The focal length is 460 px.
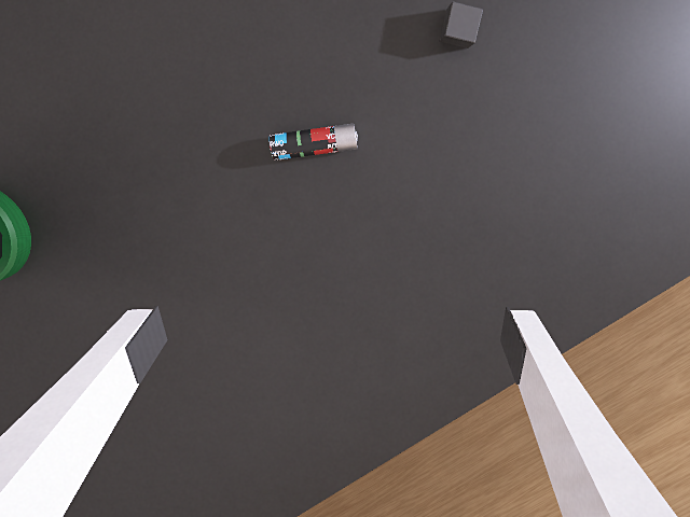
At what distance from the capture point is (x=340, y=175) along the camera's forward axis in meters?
0.399

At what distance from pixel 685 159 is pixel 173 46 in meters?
0.448

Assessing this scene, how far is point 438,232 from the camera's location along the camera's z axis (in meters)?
0.410

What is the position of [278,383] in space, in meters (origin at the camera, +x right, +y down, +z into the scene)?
(-0.064, 0.124, 0.455)

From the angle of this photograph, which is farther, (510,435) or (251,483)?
(510,435)

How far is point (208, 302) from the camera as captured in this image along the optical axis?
43.4cm

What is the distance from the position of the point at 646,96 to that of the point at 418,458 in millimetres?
626

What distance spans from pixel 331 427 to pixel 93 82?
0.376 meters

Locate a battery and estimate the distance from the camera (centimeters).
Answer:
(313, 141), 37.2 centimeters

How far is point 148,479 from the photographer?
488 mm

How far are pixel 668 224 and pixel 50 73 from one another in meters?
0.548

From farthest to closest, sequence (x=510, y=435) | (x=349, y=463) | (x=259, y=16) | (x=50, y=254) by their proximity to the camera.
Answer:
1. (x=510, y=435)
2. (x=349, y=463)
3. (x=50, y=254)
4. (x=259, y=16)

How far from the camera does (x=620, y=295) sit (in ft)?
1.385

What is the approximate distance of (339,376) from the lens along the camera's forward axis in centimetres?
45.2

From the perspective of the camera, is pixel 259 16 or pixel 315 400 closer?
pixel 259 16

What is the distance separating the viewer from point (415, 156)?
1.289 ft

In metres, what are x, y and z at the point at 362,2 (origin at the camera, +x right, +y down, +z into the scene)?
(0.015, -0.203, 0.362)

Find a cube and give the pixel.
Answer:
(460, 25)

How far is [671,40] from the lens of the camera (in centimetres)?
36.2
